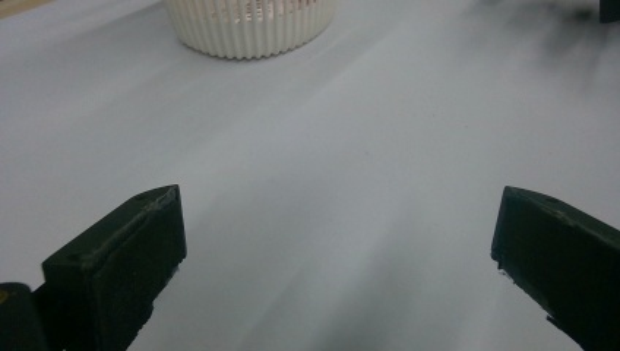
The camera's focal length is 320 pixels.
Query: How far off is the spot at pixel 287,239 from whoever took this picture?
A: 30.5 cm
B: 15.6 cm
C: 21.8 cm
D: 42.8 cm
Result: B
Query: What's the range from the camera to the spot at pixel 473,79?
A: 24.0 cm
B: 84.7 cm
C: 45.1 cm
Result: A
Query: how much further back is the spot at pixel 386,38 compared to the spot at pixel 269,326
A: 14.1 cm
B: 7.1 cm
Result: A
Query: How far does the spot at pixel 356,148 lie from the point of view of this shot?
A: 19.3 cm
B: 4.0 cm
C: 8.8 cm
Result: A
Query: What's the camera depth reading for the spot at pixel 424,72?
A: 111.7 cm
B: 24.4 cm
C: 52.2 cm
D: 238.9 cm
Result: B
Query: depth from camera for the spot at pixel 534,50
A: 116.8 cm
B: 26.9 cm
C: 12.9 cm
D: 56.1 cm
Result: B
